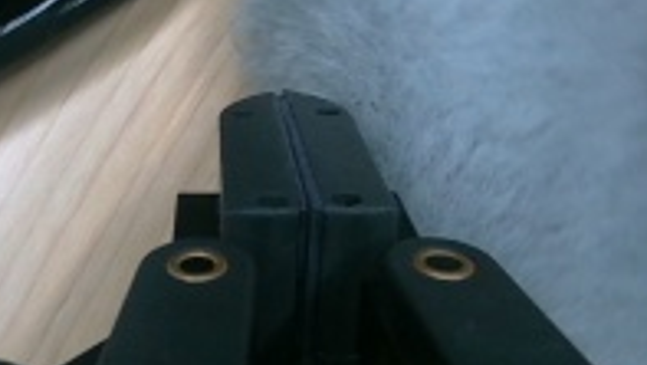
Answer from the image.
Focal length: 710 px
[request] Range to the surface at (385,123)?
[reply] 11.0 centimeters.
